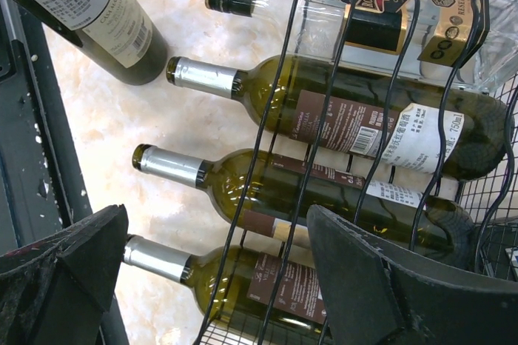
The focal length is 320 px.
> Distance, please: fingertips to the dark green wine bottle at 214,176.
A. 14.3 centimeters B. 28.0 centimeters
A
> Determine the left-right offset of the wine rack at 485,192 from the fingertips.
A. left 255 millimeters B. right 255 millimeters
B
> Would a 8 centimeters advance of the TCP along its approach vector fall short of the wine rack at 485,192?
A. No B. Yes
B
